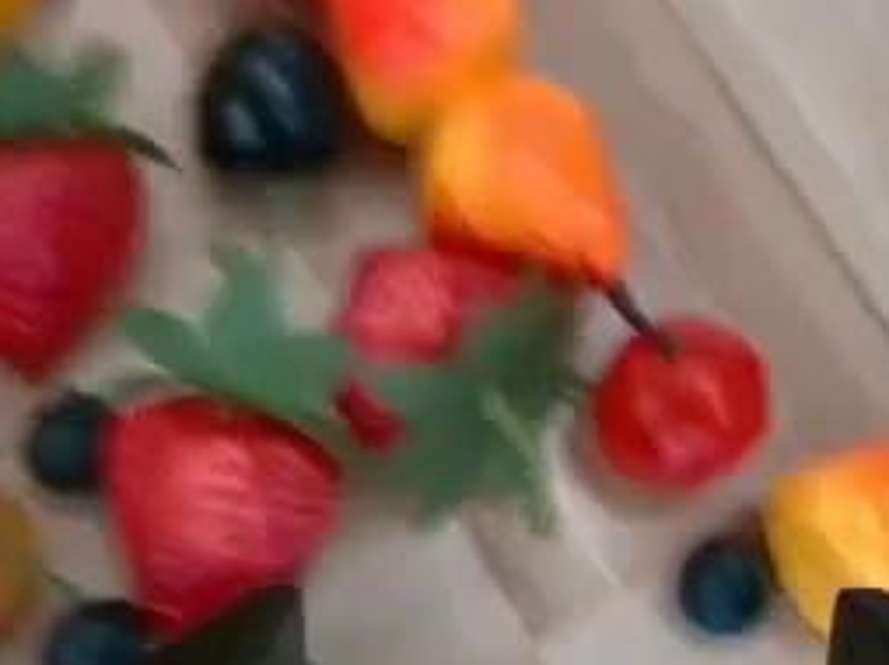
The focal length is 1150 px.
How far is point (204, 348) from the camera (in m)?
0.151
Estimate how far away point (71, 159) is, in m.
0.156
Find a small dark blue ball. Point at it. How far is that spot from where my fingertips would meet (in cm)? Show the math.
Where the fingertips would meet: at (575, 636), depth ≈ 10.9 cm
Small dark blue ball: at (729, 568), depth ≈ 16.6 cm
Ahead = object depth - fingertip depth = 16.6 - 10.9 = 5.7 cm
Right of the fingertips ≈ 2.8 cm
Down from the fingertips ≈ 0.0 cm
Straight-line distance = √(ahead² + right² + down²) = √(5.7² + 2.8² + 0.0²) = 6.4 cm
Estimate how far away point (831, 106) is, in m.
0.198
